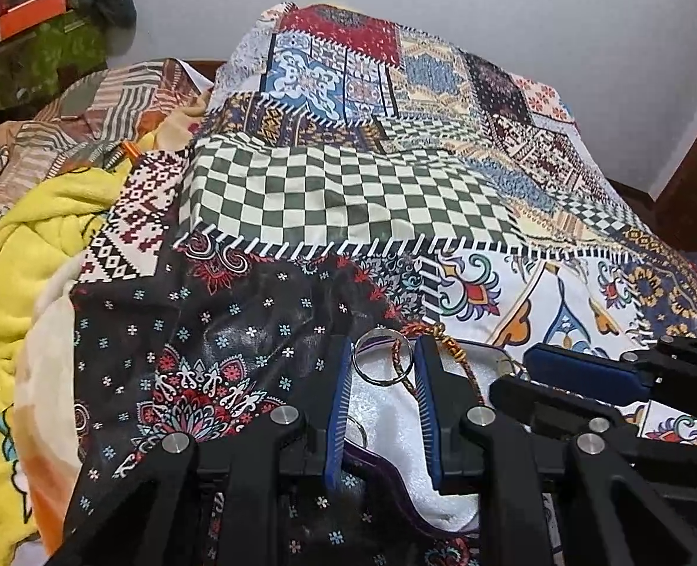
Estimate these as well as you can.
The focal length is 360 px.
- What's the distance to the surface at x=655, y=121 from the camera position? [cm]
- 131.3 centimeters
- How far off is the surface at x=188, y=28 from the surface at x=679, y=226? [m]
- 2.712 meters
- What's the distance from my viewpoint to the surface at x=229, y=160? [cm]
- 25.4 centimeters
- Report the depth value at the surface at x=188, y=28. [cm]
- 110.3 centimeters
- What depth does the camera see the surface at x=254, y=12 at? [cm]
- 108.6 centimeters
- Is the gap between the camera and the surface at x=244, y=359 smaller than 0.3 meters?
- yes
